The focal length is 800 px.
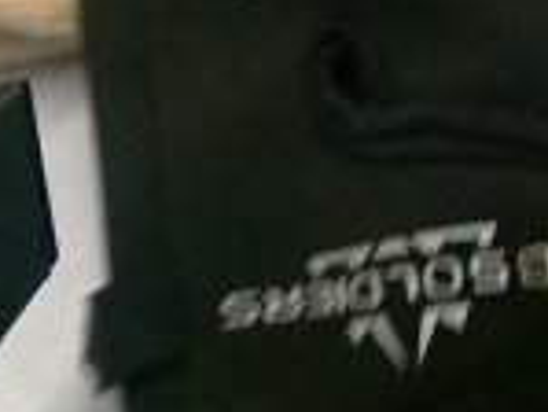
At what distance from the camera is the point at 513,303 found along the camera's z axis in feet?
0.288

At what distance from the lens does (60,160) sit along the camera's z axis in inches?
5.53

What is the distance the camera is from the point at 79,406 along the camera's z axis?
135mm

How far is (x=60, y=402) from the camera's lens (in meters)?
0.135

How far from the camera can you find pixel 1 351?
13.7 cm

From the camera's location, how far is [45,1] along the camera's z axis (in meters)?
0.129

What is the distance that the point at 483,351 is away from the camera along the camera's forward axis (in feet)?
0.289

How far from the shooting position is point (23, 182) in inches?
3.24

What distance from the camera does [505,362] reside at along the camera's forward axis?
0.088 metres
